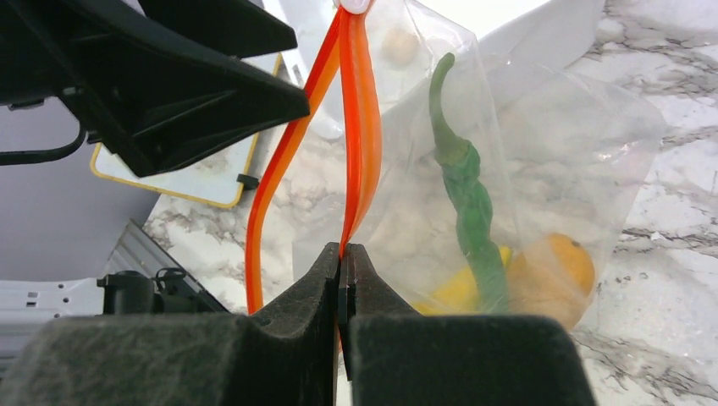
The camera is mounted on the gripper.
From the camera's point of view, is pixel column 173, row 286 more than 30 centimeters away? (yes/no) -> yes
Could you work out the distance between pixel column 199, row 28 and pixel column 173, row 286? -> approximately 50.0 centimeters
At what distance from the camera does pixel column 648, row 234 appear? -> approximately 32.2 centimeters
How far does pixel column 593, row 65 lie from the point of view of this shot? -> approximately 38.8 centimeters
